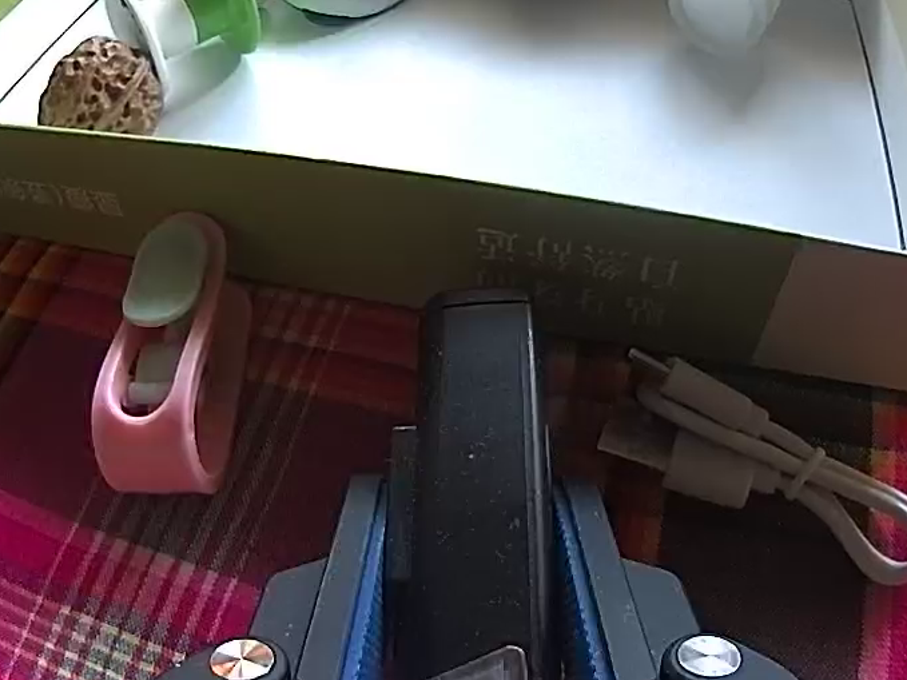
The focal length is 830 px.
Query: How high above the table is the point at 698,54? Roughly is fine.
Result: Relative to the table, the height of the point at 698,54 is 0 in.
